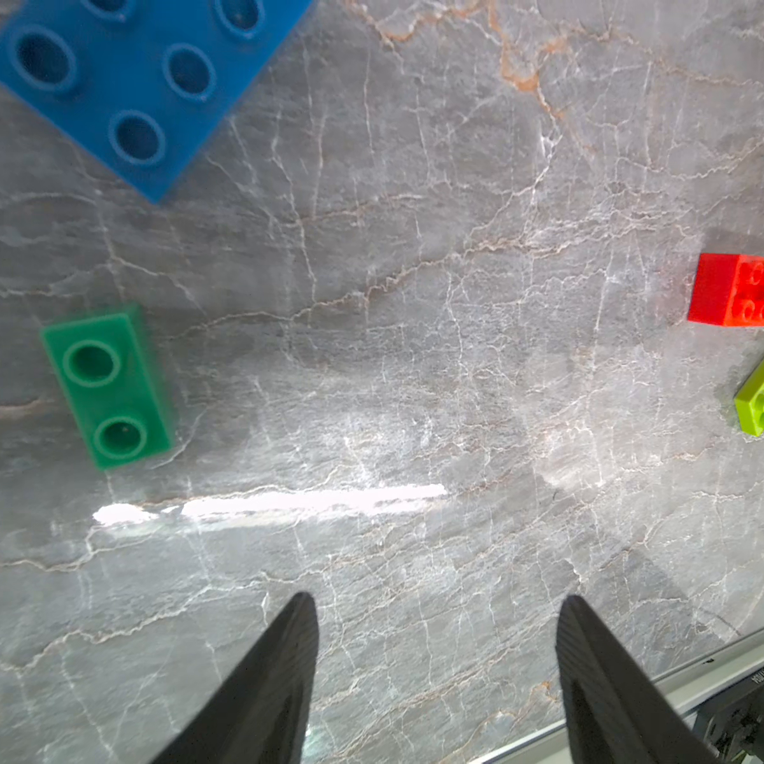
In standard image coordinates, where y grows downward, which of the blue brick at column 142, row 81 or the dark-green brick at column 107, row 386 has the smaller y value?

The blue brick

In the picture, is moving to the blue brick at column 142, row 81 from the centre a move towards or away from the left edge?

Towards

Moving the blue brick at column 142, row 81 away from the photo's centre by pushing: which side is the pusher on, left or right?

Right

Where, right or left, would the dark-green brick at column 107, row 386 be in a top-bottom flipped copy of the picture?

Left

If the two vertical halves of the frame changed places, would the dark-green brick at column 107, row 386 be found to the right of the centre line?

Yes

